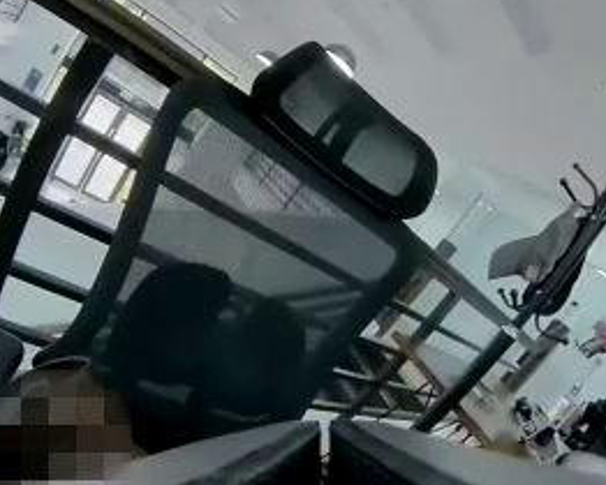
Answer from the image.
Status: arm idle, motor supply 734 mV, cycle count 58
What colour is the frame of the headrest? The headrest frame is black.
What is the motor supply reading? 734 mV
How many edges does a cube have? A cube has twelve edges.
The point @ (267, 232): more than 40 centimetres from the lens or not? yep
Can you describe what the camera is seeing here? The view is tilted and shows the mesh back and headrest of a dark chair in a bright indoor space with white walls. Behind it are dark railings, a window with bright panes, and a stand on the right with something grey hanging from it. Two dark gripper fingers show at the bottom edge, and the lower left corner is pixelated.
